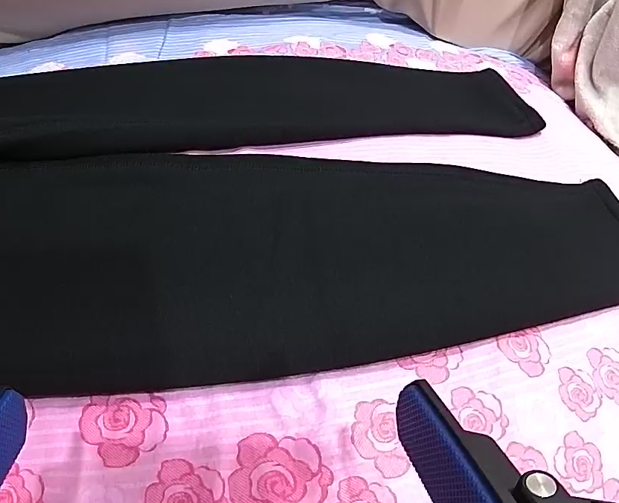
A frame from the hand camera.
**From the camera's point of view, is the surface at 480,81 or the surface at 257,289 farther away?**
the surface at 480,81

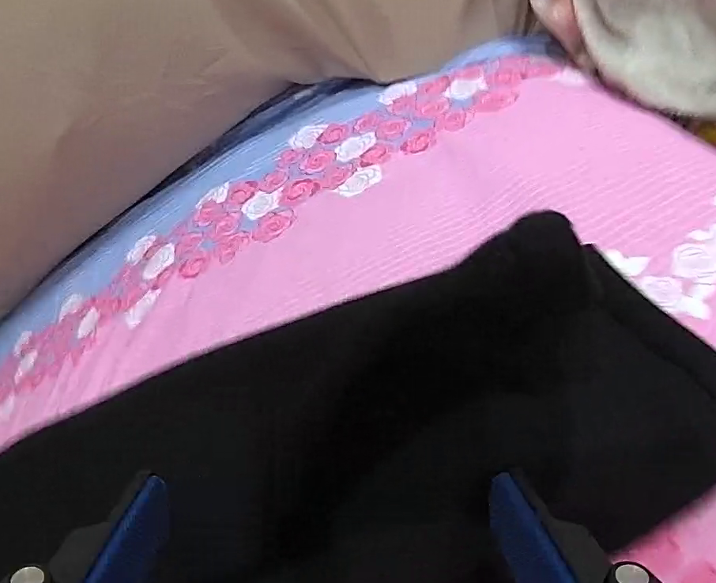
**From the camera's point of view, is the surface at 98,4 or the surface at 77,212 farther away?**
the surface at 77,212

